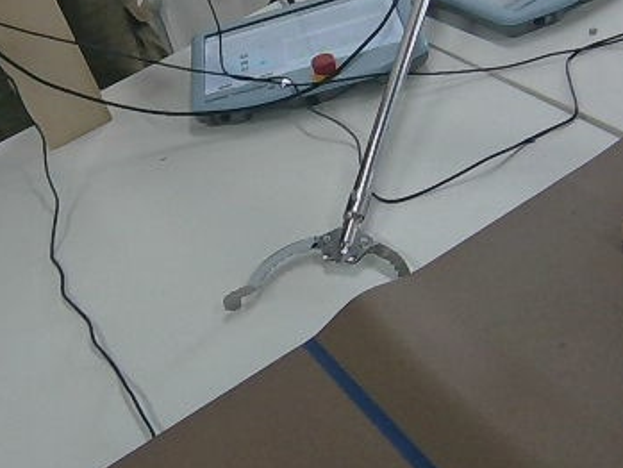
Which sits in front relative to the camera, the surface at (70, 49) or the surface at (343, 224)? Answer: surface at (343, 224)
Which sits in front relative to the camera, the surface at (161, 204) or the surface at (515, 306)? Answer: surface at (515, 306)
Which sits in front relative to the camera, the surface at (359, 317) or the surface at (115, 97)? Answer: surface at (359, 317)
